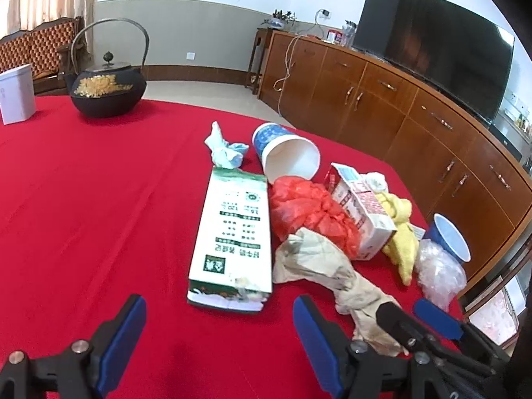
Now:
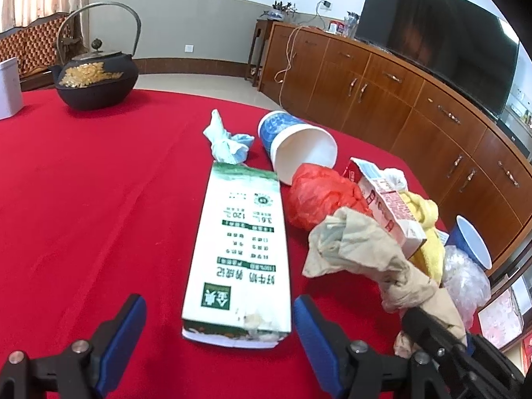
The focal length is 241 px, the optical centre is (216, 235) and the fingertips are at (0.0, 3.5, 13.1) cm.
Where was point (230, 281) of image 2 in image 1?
[225, 254]
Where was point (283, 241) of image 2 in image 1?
[267, 227]
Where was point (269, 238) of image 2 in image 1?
[256, 224]
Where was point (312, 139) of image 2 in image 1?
[299, 147]
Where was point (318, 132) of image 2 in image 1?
[303, 141]
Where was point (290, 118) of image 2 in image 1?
[280, 129]
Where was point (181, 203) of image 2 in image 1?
[185, 201]
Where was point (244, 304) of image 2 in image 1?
[235, 270]
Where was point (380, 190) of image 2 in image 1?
[356, 190]
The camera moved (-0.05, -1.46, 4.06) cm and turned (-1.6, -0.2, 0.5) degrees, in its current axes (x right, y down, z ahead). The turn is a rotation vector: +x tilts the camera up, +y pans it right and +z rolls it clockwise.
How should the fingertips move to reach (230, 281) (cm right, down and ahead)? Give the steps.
In image 1: (225, 254)
Lens distortion: small
Without the rotation = (225, 254) rotated by (1.6, 0.2, -0.5) degrees = (226, 247)
Parallax in y = 247 − 281 = -34 px
Pixels from centre = 247 − 235 = 12 px
Depth = (focal length × move down − pixels from centre × move ahead) ÷ parallax = (241 × (-1.46) − 12 × 4.06) ÷ (-34) = (-351.86 − 48.72) ÷ (-34) = -400.58 ÷ (-34) = 11.8 cm
Right of the camera = (x − centre x) × depth ÷ focal length = (230 − 216) × 11.8 ÷ 241 = 0.7 cm
Down from the camera = (y − centre y) × depth ÷ focal length = (281 − 235) × 11.8 ÷ 241 = 2.3 cm
Offset = (right, down, depth) − fingertips = (0.7, 2.3, 11.8) − (0.0, 3.5, 13.1) = (0.7, -1.2, -1.3) cm
Between the fingers? maybe
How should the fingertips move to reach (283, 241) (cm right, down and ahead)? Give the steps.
In image 1: (267, 227)
Lens distortion: small
Without the rotation = (267, 227) rotated by (1.6, 0.2, -0.5) degrees = (268, 220)
Parallax in y = 220 − 241 = -21 px
Pixels from centre = 220 − 235 = -15 px
Depth = (focal length × move down − pixels from centre × move ahead) ÷ parallax = (241 × (-1.46) − (-15) × 4.06) ÷ (-21) = (-351.86 − (-60.9)) ÷ (-21) = -290.96 ÷ (-21) = 13.9 cm
Right of the camera = (x − centre x) × depth ÷ focal length = (283 − 216) × 13.9 ÷ 241 = 3.9 cm
Down from the camera = (y − centre y) × depth ÷ focal length = (241 − 235) × 13.9 ÷ 241 = 0.3 cm
Offset = (right, down, depth) − fingertips = (3.9, 0.3, 13.9) − (0.0, 3.5, 13.1) = (3.9, -3.2, 0.8) cm
Between the fingers? no
